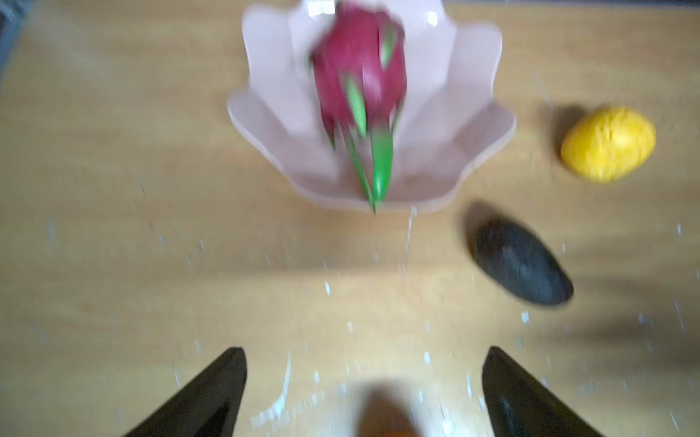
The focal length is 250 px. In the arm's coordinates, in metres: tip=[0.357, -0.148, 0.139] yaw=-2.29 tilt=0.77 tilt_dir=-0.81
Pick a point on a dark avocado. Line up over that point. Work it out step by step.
Dark avocado: pixel (511, 255)
Going straight down, the gripper lands at: (342, 325)
Error right in the picture ~ 0.135 m
Error up in the picture ~ 0.051 m
Picture right, in the arm's axes = (cos(yaw), sin(yaw)) = (cos(-2.29), sin(-2.29)) = (-0.659, -0.752)
Picture up, in the arm's axes = (-sin(yaw), cos(yaw)) = (0.752, -0.659)
Move = error right * picture right + error up * picture up = 0.135 * (-0.659, -0.752) + 0.051 * (0.752, -0.659) = (-0.051, -0.135) m
New position = tip + move = (0.357, -0.148) + (-0.051, -0.135) = (0.306, -0.283) m
Distance to move = sqrt((-0.051)**2 + (-0.135)**2) = 0.144 m
Lined up to begin with (within 0.02 m)? 0.144 >= 0.02, so no
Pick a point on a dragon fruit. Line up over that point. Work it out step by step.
Dragon fruit: pixel (358, 64)
Going straight down, the gripper lands at: (342, 325)
Error right in the picture ~ 0.007 m
Error up in the picture ~ 0.173 m
Picture right, in the arm's axes = (cos(yaw), sin(yaw)) = (cos(-2.29), sin(-2.29)) = (-0.659, -0.752)
Picture up, in the arm's axes = (-sin(yaw), cos(yaw)) = (0.752, -0.659)
Move = error right * picture right + error up * picture up = 0.007 * (-0.659, -0.752) + 0.173 * (0.752, -0.659) = (0.125, -0.119) m
New position = tip + move = (0.357, -0.148) + (0.125, -0.119) = (0.482, -0.267) m
Distance to move = sqrt(0.125**2 + (-0.119)**2) = 0.173 m
Lined up to begin with (within 0.02 m)? 0.173 >= 0.02, so no
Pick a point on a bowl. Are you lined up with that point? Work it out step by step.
Bowl: pixel (455, 126)
Going straight down, the gripper lands at: (342, 325)
Error right in the picture ~ 0.102 m
Error up in the picture ~ 0.163 m
Picture right, in the arm's axes = (cos(yaw), sin(yaw)) = (cos(-2.29), sin(-2.29)) = (-0.659, -0.752)
Picture up, in the arm's axes = (-sin(yaw), cos(yaw)) = (0.752, -0.659)
Move = error right * picture right + error up * picture up = 0.102 * (-0.659, -0.752) + 0.163 * (0.752, -0.659) = (0.055, -0.184) m
New position = tip + move = (0.357, -0.148) + (0.055, -0.184) = (0.412, -0.332) m
Distance to move = sqrt(0.055**2 + (-0.184)**2) = 0.192 m
Lined up (within 0.02 m)? 0.192 >= 0.02, so no
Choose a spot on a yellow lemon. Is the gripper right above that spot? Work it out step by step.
Yellow lemon: pixel (609, 144)
Going straight down, the gripper lands at: (342, 325)
Error right in the picture ~ 0.243 m
Error up in the picture ~ 0.148 m
Picture right, in the arm's axes = (cos(yaw), sin(yaw)) = (cos(-2.29), sin(-2.29)) = (-0.659, -0.752)
Picture up, in the arm's axes = (-sin(yaw), cos(yaw)) = (0.752, -0.659)
Move = error right * picture right + error up * picture up = 0.243 * (-0.659, -0.752) + 0.148 * (0.752, -0.659) = (-0.049, -0.280) m
New position = tip + move = (0.357, -0.148) + (-0.049, -0.280) = (0.308, -0.428) m
Distance to move = sqrt((-0.049)**2 + (-0.280)**2) = 0.284 m
Lined up (within 0.02 m)? 0.284 >= 0.02, so no
